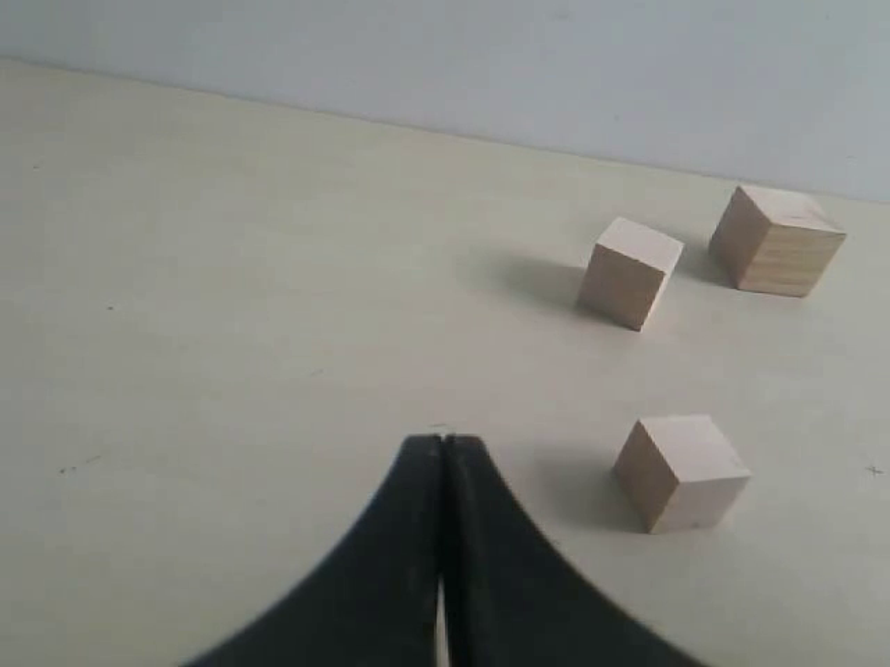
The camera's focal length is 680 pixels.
Query: Swinging the camera to the right, is the tan cube at (682,473) lost from view earlier or later than the middle of the current shot?
Result: later
Query: If the gripper needs to retreat from the tan cube at (682,473), does it go right or left from the camera's viewpoint?
Result: left
